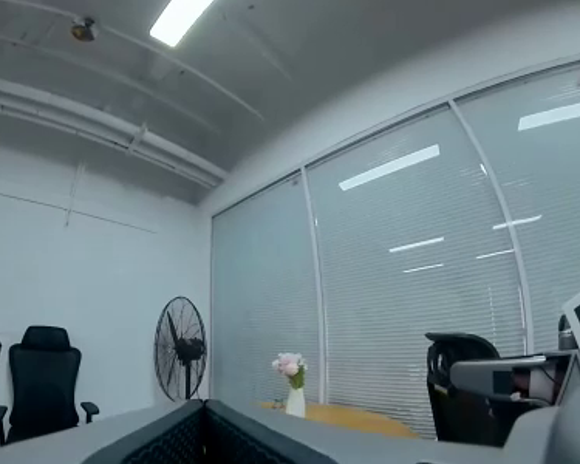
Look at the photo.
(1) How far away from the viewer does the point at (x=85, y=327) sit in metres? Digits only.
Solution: 1.25
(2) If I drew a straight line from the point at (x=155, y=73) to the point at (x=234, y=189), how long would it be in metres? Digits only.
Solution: 1.49
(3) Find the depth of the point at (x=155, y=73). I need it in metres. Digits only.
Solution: 2.00
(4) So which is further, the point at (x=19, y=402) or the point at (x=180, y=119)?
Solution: point at (x=180, y=119)
